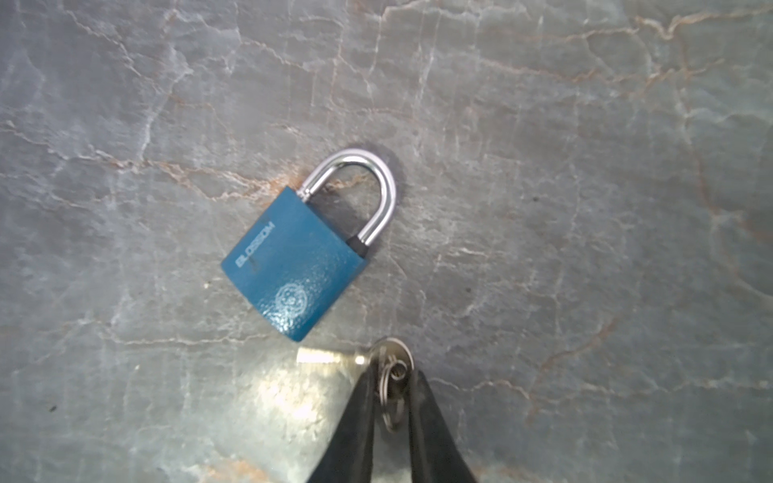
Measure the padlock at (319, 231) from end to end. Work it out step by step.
Real size ≈ 6.2 cm
Edges: (255, 307), (382, 160)
Size in the image = √((382 - 255)² + (307 - 160)²) = 194 px
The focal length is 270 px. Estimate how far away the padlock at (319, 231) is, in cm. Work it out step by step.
Distance from the camera = focal length · real size / size in the image = 270 · 6.2 / 194 = 8.6 cm
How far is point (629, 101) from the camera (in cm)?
9.9
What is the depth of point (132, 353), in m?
0.10
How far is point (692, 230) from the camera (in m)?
0.10
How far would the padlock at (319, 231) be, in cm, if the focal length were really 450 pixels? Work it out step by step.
Distance from the camera = focal length · real size / size in the image = 450 · 6.2 / 194 = 14.4 cm
